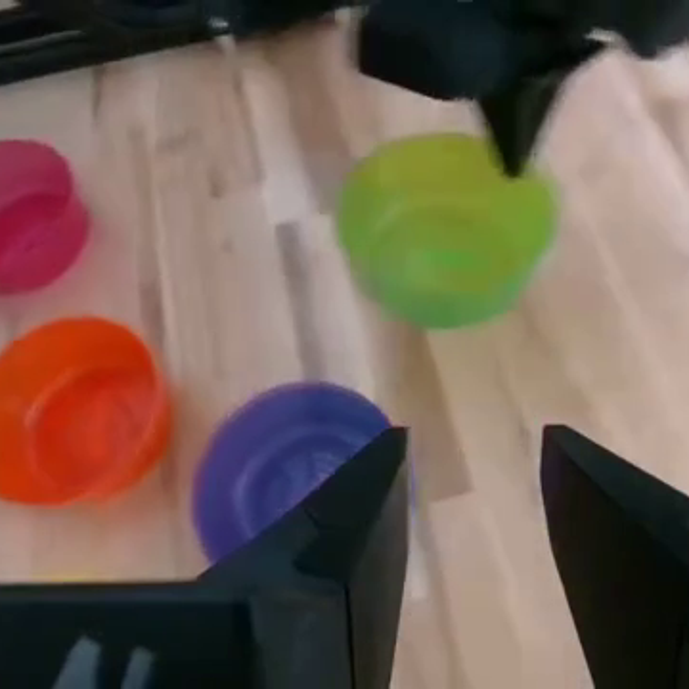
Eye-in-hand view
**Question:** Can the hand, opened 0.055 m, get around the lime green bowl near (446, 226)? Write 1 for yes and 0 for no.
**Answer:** 0

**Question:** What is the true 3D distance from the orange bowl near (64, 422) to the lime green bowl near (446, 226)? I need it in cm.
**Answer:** 28.2 cm

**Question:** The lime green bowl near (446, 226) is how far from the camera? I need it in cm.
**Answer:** 36.7 cm

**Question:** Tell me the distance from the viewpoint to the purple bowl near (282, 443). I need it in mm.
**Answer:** 380 mm

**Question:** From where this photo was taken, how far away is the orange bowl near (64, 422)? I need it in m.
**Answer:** 0.408 m

